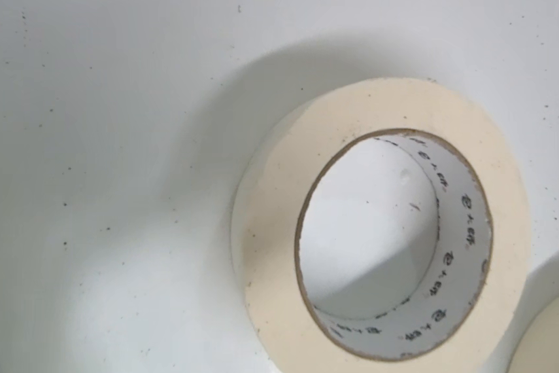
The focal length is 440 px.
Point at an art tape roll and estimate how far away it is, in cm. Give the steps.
Location: (391, 360)
Opposite edges: (244, 292), (526, 198)
Apparent size = √((526 − 244)² + (292 − 198)²) = 297 px
True size ≈ 11.1 cm
Depth = focal length × true size / apparent size = 440 × 11.1 / 297 = 16.4 cm
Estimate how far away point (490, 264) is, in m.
0.167
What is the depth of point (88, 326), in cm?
15.9
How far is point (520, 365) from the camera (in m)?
0.204
